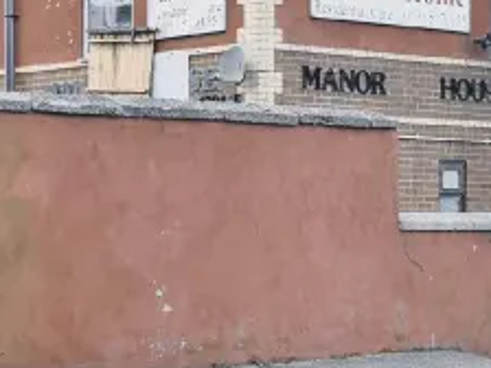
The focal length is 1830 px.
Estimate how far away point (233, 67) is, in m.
18.938
